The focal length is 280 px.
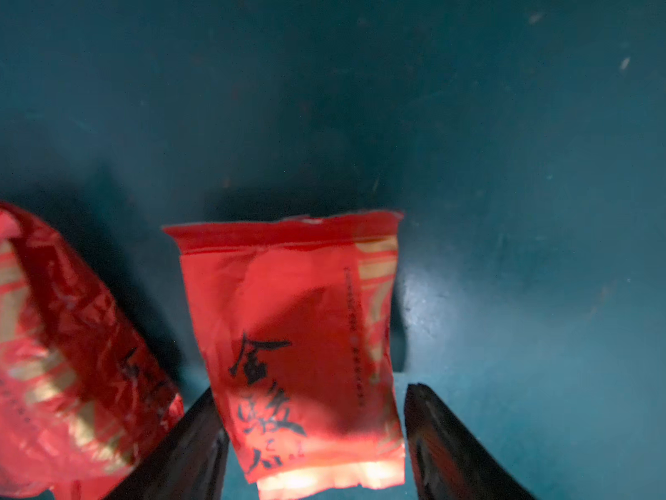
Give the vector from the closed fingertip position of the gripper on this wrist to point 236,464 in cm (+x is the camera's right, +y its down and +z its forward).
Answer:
(-3.7, 3.9, 2.4)

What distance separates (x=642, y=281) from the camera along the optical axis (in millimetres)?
96

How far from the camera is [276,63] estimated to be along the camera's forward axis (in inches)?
2.50

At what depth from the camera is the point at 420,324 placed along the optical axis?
9.7cm

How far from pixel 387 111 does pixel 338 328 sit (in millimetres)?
52

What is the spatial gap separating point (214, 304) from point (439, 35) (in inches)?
3.15

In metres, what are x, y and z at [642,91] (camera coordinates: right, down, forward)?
(0.077, -0.037, 0.072)

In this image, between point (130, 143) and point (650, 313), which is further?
point (650, 313)

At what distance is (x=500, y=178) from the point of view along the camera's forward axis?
79mm

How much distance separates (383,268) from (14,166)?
0.320ft

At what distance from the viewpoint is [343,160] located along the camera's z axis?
73 millimetres

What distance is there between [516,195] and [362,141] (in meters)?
0.046

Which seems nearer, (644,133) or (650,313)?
(644,133)

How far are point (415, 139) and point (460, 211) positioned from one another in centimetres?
2.4

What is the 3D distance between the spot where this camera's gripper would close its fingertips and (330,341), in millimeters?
36

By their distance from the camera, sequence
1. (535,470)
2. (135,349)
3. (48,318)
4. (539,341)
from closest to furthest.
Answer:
1. (48,318)
2. (135,349)
3. (539,341)
4. (535,470)

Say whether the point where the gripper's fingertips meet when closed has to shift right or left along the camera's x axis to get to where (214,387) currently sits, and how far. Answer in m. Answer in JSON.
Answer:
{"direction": "left", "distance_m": 0.027}

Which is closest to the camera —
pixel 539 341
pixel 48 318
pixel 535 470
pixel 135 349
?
pixel 48 318

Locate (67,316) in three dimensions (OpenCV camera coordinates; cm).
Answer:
(-6.5, 1.5, 6.5)

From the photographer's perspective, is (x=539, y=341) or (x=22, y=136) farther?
(x=539, y=341)

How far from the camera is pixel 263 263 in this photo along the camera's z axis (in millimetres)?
67

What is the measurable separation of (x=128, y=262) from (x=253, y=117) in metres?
0.055

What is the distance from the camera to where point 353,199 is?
0.255 ft

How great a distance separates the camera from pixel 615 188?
8.2 centimetres

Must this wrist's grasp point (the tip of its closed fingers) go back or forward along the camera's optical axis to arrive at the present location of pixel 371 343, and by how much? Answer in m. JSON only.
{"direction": "back", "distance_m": 0.024}

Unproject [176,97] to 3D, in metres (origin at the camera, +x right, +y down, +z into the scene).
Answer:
(-0.038, -0.034, 0.065)

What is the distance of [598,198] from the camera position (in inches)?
3.27
